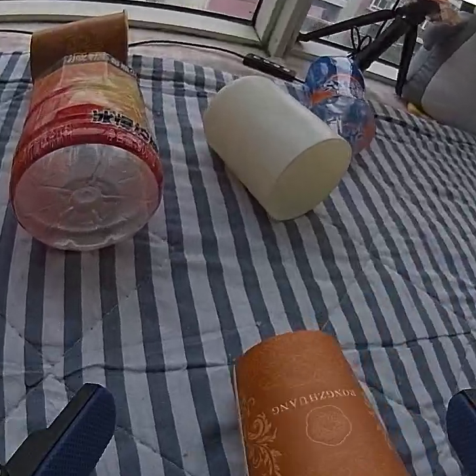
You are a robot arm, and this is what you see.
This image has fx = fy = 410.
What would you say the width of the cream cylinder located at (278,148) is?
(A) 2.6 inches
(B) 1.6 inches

A

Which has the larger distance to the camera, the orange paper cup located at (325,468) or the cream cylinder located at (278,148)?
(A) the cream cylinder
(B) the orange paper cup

A

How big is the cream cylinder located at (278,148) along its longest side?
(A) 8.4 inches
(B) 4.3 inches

B

